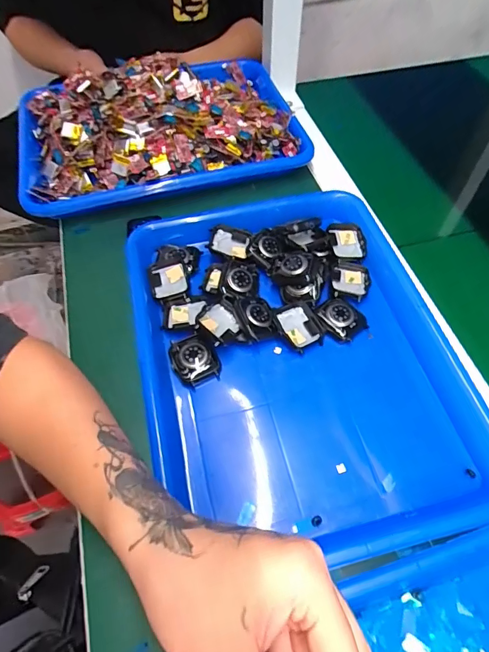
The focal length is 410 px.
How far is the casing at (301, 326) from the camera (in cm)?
37.0
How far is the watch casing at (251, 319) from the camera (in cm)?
37.0
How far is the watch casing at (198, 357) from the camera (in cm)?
35.8
